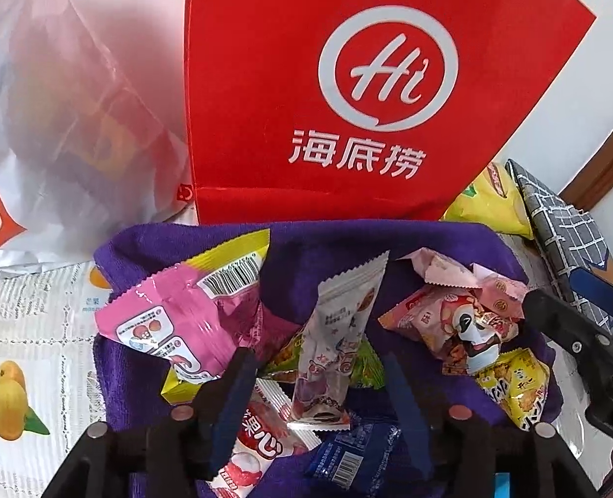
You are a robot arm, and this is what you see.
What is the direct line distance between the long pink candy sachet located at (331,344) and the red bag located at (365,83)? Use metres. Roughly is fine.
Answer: roughly 0.14 metres
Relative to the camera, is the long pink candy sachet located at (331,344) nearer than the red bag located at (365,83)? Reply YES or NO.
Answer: YES
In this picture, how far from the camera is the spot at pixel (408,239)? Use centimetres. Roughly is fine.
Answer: roughly 25 centimetres
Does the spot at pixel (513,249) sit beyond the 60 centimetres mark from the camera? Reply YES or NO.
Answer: NO
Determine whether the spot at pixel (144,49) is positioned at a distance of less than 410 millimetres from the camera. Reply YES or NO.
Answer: YES
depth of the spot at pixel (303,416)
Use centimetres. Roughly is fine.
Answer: roughly 14 centimetres
